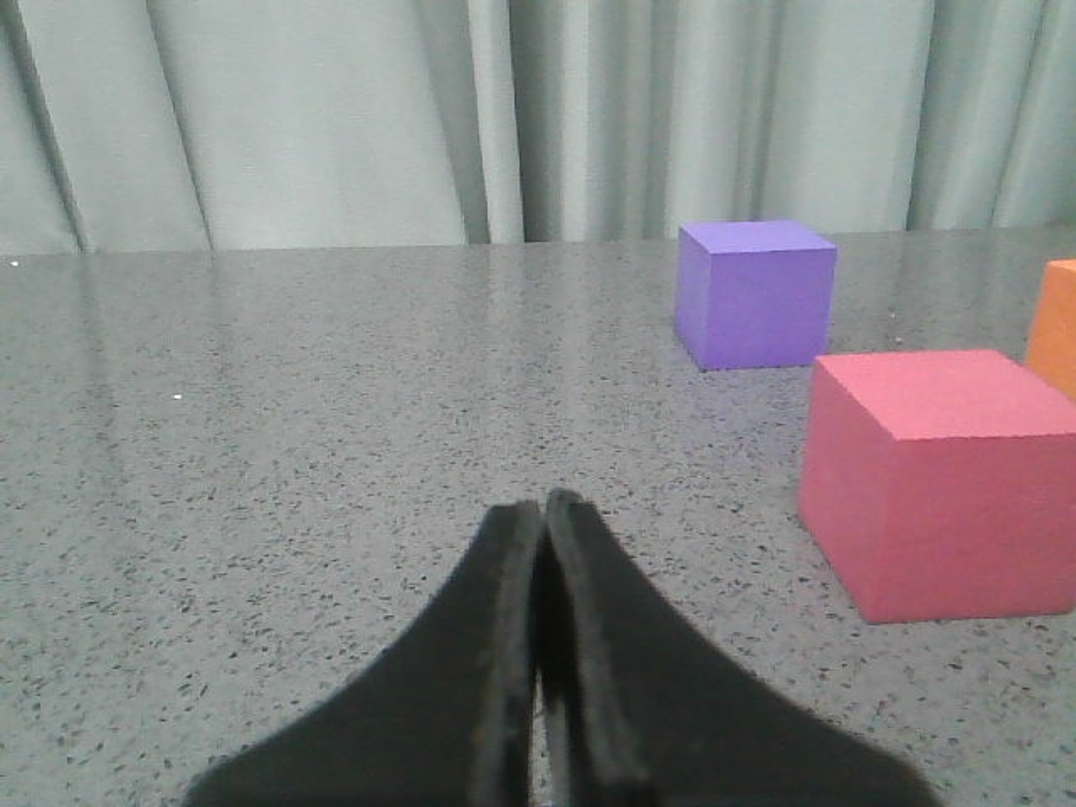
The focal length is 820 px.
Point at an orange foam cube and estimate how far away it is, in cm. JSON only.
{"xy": [1051, 345], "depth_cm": 35.8}
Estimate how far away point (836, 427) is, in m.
0.248
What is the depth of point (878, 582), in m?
0.228
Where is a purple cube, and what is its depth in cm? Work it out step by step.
Position in the image: (752, 278)
Edge pixels: (676, 295), (831, 295)
Apparent span = 831 - 676 = 155 px
Actual span ≈ 7.9 cm
Depth = focal length · actual span / apparent span = 820 · 7.9 / 155 = 41.8 cm
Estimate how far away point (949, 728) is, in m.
0.198
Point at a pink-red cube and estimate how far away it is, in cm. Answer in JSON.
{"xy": [938, 483], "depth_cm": 21.6}
